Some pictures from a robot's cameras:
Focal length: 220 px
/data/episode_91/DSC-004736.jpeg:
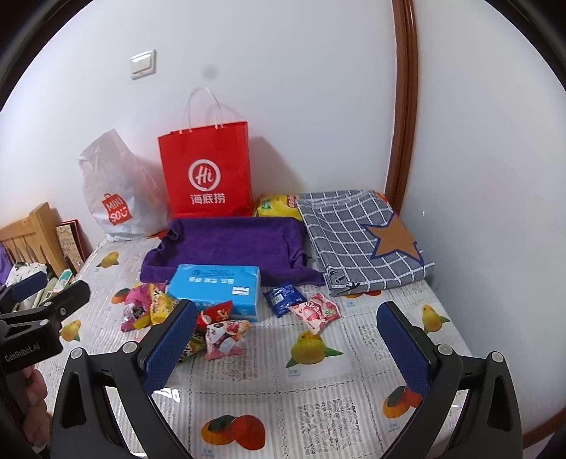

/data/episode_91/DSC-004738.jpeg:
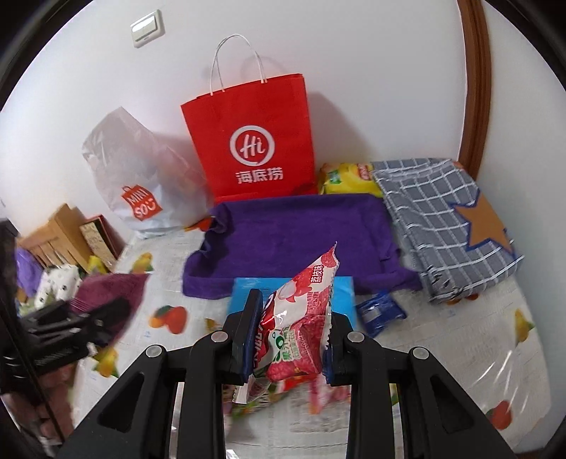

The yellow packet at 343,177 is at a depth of 45cm.
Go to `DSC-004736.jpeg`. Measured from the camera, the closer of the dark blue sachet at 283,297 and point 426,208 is the dark blue sachet at 283,297.
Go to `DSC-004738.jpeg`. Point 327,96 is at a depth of 40cm.
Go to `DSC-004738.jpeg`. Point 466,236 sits 31cm from the camera.
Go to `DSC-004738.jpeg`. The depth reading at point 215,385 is 5cm.
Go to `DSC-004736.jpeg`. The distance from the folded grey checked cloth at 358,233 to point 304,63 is 50cm.
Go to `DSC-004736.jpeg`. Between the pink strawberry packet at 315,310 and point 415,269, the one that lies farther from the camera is point 415,269.
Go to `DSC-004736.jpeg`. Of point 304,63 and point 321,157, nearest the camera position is point 304,63.
